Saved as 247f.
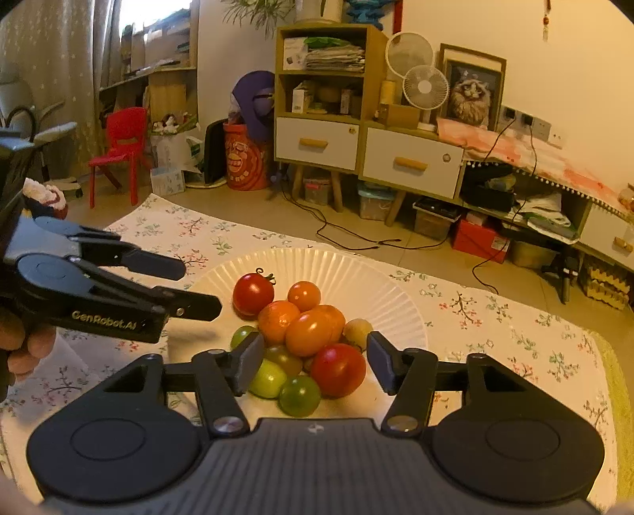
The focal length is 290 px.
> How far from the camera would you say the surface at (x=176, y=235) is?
Approx. 40.9 centimeters.
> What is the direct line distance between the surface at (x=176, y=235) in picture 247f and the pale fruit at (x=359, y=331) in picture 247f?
Approx. 31.9 centimeters.
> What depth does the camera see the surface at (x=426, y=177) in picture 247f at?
Approx. 98.0 centimeters.
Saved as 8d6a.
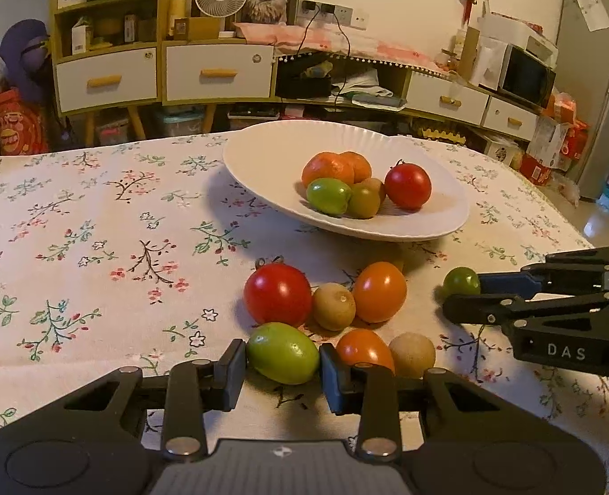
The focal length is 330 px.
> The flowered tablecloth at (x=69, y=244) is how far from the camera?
Approx. 20.6 centimeters.
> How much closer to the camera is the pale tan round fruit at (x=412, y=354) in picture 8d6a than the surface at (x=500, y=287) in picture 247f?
72.6 centimeters.
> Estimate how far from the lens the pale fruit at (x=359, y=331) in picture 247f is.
Approx. 22.9 centimeters.
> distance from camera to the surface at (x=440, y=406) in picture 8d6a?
Approx. 7.1 centimeters.
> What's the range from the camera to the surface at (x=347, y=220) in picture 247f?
Approx. 119.8 centimeters.
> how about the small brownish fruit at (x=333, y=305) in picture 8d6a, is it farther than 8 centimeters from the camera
Yep.
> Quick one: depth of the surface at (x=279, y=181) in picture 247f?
Approx. 134.4 centimeters.
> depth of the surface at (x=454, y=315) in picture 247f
Approx. 29.4 centimeters.
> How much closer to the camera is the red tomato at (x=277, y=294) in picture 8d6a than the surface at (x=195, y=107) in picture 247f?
139.7 centimeters.
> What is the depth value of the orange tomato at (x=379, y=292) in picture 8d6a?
Approx. 18.2 centimeters.
